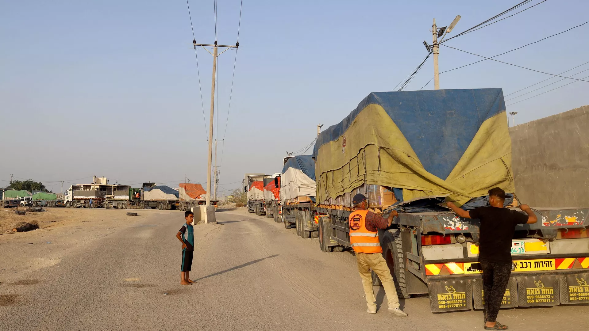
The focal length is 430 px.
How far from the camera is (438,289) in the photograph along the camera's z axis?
5.55m

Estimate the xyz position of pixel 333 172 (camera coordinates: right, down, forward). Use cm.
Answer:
(106, 20, 1177)

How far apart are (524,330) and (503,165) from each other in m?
3.00

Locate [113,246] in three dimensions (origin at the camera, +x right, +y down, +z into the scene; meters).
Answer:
(-5.95, 2.66, 14.24)

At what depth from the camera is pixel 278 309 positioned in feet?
20.8

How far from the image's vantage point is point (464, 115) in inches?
294

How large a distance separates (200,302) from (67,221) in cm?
2563

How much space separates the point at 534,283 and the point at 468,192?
5.98ft

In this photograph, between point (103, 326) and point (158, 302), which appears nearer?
point (103, 326)

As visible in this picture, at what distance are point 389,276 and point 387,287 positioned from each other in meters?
0.15

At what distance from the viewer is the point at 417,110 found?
299 inches

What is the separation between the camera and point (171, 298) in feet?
23.4

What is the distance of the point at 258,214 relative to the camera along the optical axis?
121 feet

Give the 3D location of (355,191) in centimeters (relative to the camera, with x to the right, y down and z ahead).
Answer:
(130, 56, 929)

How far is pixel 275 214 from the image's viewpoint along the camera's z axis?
90.6 feet

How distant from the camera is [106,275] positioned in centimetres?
915

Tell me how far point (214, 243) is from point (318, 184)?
4463mm

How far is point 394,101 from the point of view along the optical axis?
7.74 m

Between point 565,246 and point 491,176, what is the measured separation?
5.54 feet

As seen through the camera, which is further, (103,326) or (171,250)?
(171,250)

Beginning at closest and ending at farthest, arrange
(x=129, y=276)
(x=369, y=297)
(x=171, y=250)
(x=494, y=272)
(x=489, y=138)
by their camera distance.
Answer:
(x=494, y=272) → (x=369, y=297) → (x=489, y=138) → (x=129, y=276) → (x=171, y=250)

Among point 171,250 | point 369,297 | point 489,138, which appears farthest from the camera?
point 171,250

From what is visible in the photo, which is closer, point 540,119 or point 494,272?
point 494,272
